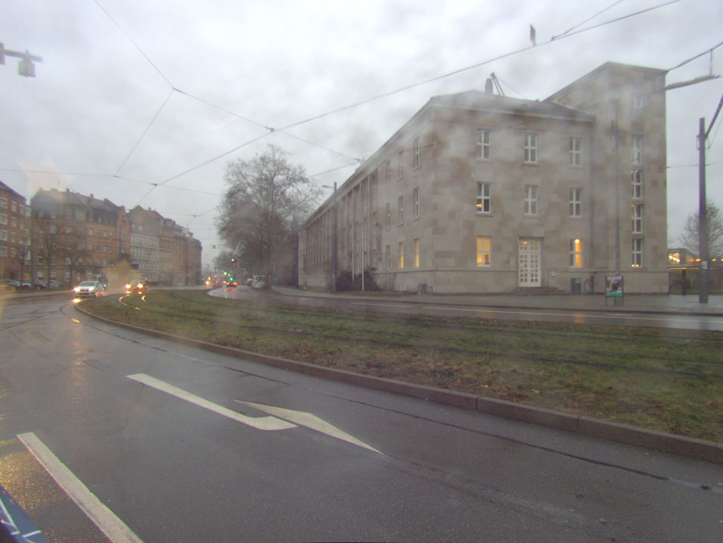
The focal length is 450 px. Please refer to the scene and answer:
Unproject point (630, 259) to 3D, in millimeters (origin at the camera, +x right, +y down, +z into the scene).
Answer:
(18381, -809, 31220)

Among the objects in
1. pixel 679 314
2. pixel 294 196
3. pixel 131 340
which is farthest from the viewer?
pixel 294 196

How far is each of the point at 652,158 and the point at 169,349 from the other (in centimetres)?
3453

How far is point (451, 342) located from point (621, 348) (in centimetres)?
319

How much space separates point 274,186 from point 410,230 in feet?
78.9

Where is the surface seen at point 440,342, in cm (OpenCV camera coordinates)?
(168, 147, 969)

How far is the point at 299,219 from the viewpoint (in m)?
51.7

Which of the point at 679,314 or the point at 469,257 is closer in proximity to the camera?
the point at 679,314

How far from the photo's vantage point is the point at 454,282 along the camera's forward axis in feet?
96.4

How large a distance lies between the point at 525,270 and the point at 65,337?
27.3 m

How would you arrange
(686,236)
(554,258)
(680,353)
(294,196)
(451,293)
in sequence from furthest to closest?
(686,236), (294,196), (554,258), (451,293), (680,353)

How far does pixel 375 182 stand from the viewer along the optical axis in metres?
42.7

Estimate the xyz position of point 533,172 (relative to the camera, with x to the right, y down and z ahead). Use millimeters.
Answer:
(11846, -6632, 31201)

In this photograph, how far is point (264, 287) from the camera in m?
54.7

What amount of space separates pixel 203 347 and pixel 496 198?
25.3m

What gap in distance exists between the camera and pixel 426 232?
30335 mm

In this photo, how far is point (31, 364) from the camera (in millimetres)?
7828

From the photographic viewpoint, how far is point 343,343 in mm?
9570

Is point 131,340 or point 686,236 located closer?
point 131,340

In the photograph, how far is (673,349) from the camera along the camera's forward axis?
8393mm

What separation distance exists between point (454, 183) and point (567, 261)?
9834mm

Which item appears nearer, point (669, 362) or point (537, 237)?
point (669, 362)

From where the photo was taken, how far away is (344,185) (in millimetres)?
53003
